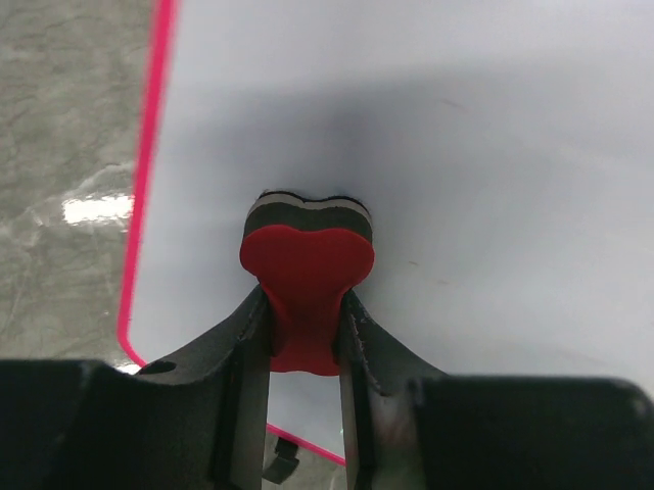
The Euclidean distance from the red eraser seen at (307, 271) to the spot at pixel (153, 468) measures seventy-six millimetres.
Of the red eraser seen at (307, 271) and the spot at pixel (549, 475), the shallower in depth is the spot at pixel (549, 475).
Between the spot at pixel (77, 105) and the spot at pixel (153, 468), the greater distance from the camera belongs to the spot at pixel (77, 105).
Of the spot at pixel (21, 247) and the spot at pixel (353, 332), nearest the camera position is the spot at pixel (353, 332).
